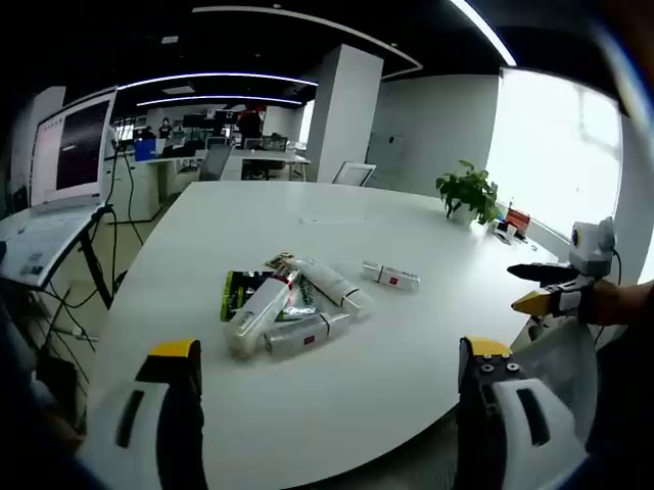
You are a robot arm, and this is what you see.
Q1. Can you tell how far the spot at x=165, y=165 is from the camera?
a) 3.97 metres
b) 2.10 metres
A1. b

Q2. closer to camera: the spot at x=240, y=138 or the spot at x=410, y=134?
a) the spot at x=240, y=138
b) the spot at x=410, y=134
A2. b

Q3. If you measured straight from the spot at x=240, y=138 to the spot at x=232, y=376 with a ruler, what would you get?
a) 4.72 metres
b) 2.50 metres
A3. a

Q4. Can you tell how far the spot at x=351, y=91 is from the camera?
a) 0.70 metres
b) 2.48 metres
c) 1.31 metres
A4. b

